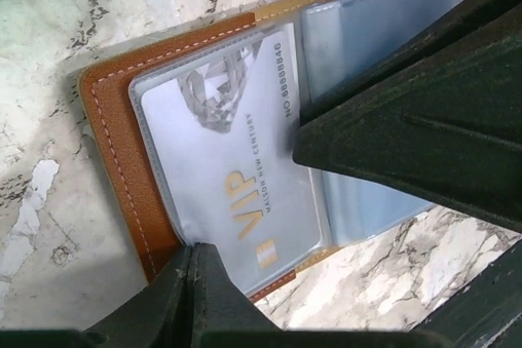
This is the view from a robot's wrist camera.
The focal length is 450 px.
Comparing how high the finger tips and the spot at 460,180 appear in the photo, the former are lower.
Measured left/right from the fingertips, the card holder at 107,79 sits 2 cm to the left.
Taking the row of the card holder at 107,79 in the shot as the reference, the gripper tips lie below it.
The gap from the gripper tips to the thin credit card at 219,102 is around 5 cm.
